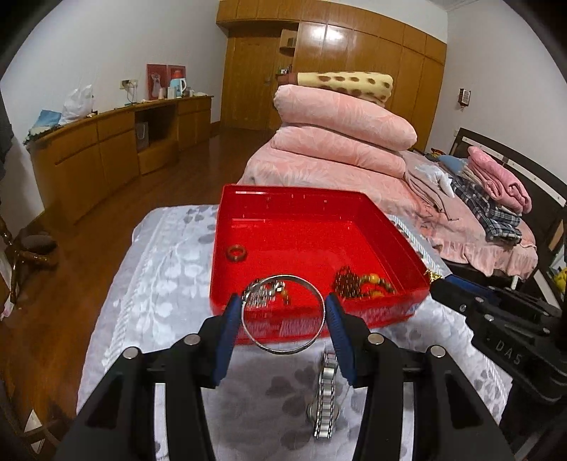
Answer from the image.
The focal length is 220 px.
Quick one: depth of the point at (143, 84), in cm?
144.1 cm
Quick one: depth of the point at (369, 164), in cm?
87.0 cm
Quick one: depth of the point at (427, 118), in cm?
245.4 cm
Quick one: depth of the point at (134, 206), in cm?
120.5 cm
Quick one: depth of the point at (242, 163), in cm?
201.5 cm
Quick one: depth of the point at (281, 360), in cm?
19.2 cm
